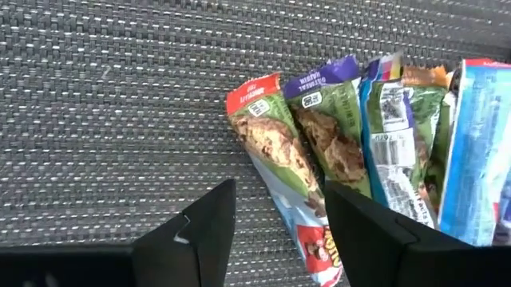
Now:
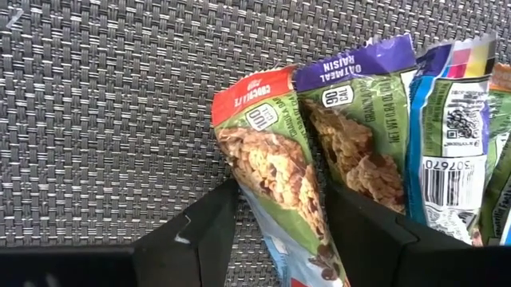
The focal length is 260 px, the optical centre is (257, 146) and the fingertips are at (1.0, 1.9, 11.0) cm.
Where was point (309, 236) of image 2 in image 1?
[300, 184]
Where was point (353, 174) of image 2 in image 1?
[328, 151]
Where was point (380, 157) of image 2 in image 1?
[344, 137]
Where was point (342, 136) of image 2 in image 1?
[318, 126]
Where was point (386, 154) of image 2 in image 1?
[347, 135]
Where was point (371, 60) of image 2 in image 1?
[331, 74]
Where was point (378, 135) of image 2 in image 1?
[341, 122]
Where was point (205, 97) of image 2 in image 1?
[219, 95]
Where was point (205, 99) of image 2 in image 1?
[219, 98]
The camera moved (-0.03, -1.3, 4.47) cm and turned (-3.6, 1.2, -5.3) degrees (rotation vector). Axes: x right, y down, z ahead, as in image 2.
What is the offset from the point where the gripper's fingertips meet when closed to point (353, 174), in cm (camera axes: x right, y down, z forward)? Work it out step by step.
Match in image 1: (328, 151)
Lens distortion: small
Without the rotation = (328, 151) rotated by (3.6, -1.2, 5.3) degrees = (322, 141)
Disparity in y = 141 - 174 = -33 px
Pixels from centre = 141 - 146 = -5 px
Depth = (focal length · move down - pixels from centre · move ahead) / disparity = (260 · (-1.3) - (-5) · 4.47) / (-33) = (-338 - (-22.35)) / (-33) = -315.65 / (-33) = 9.6 cm
Right of the camera = (x - centre x) · depth / focal length = (353 - 257) · 9.6 / 260 = 3.5 cm
Down from the camera = (y - centre y) · depth / focal length = (174 - 146) · 9.6 / 260 = 1.0 cm
From the fingertips = (right, down, depth) - fingertips = (3.5, 1.0, 9.6) - (1.0, 1.9, 11.0) = (2.5, -0.9, -1.4) cm
Between the fingers? maybe
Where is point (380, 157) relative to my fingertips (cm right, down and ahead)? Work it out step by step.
Match in image 1: (344, 137)
Lens distortion: small
Without the rotation = (344, 137) rotated by (3.6, -1.2, 5.3) degrees = (339, 129)
Disparity in x = 339 - 380 = -41 px
Pixels from centre = 339 - 257 = 82 px
Depth = (focal length · move right - pixels from centre · move ahead) / disparity = (260 · (-0.03) - 82 · 4.47) / (-41) = (-7.8 - 366.54) / (-41) = -374.34 / (-41) = 9.1 cm
Right of the camera = (x - centre x) · depth / focal length = (380 - 257) · 9.1 / 260 = 4.3 cm
Down from the camera = (y - centre y) · depth / focal length = (157 - 146) · 9.1 / 260 = 0.4 cm
From the fingertips = (right, down, depth) - fingertips = (4.3, 0.4, 9.1) - (1.0, 1.9, 11.0) = (3.3, -1.5, -1.9) cm
Between the fingers? no
